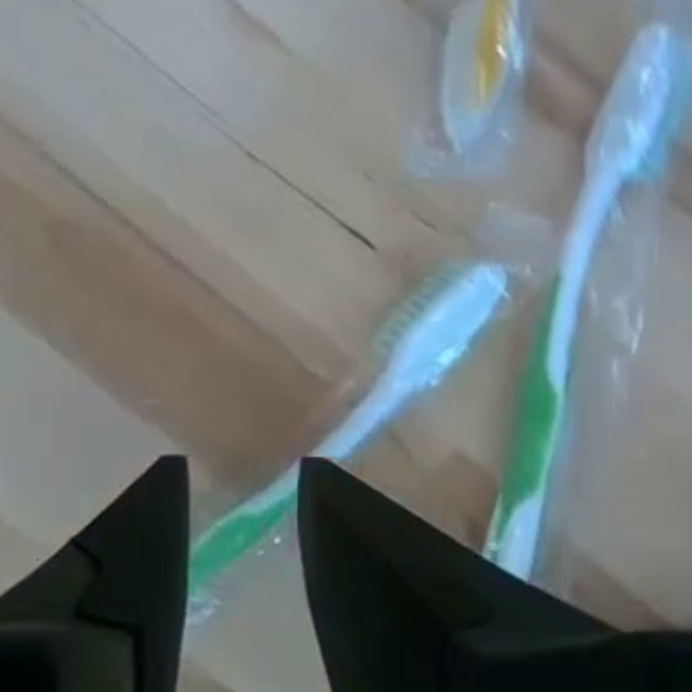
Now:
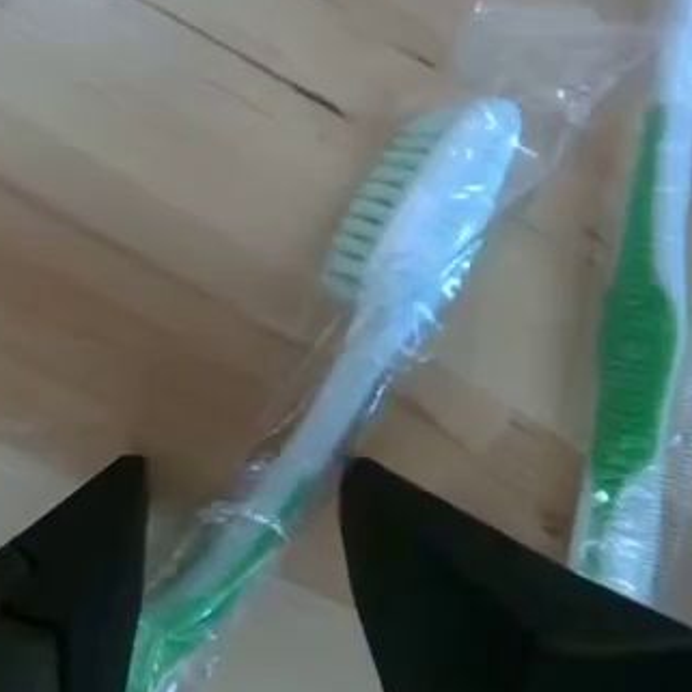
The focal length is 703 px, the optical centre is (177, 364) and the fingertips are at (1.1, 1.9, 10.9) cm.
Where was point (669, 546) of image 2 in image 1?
[545, 553]
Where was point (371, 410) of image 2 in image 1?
[372, 437]
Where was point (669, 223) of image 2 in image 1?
[558, 344]
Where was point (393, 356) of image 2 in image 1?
[393, 406]
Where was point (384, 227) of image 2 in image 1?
[407, 328]
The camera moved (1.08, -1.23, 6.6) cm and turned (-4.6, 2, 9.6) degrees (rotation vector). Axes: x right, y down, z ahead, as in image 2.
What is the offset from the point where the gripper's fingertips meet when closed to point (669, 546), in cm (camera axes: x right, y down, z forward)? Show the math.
Match in image 1: (545, 553)
Lens distortion: small
Corrected for the turn = (545, 553) rotated by (4.6, -2, -9.6) degrees = (530, 432)
Shift in x = 530 - 669 = -139 px
Pixels from centre = 530 - 177 = 353 px
Depth = (focal length × move right - pixels from centre × move ahead) / shift = (703 × 1.08 - 353 × 6.6) / (-139) = (759.24 - 2329.8) / (-139) = -1570.56 / (-139) = 11.3 cm
Right of the camera = (x - centre x) × depth / focal length = (669 - 177) × 11.3 / 703 = 7.9 cm
Down from the camera = (y - centre y) × depth / focal length = (546 - 364) × 11.3 / 703 = 2.9 cm
Offset = (right, down, depth) - fingertips = (7.9, 2.9, 11.3) - (1.1, 1.9, 10.9) = (6.8, 1.0, 0.4) cm
Between the fingers? no
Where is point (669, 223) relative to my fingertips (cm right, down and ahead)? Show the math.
Match in image 1: (558, 344)
Lens distortion: small
Corrected for the turn = (558, 344) rotated by (4.6, -2, -9.6) degrees = (517, 228)
Shift in x = 517 - 669 = -152 px
Pixels from centre = 517 - 177 = 340 px
Depth = (focal length × move right - pixels from centre × move ahead) / shift = (703 × 1.08 - 340 × 6.6) / (-152) = (759.24 - 2244) / (-152) = -1484.76 / (-152) = 9.8 cm
Right of the camera = (x - centre x) × depth / focal length = (669 - 177) × 9.8 / 703 = 6.9 cm
Down from the camera = (y - centre y) × depth / focal length = (223 - 364) × 9.8 / 703 = -2.0 cm
Offset = (right, down, depth) - fingertips = (6.9, -2.0, 9.8) - (1.1, 1.9, 10.9) = (5.8, -3.9, -1.1) cm
Between the fingers? no
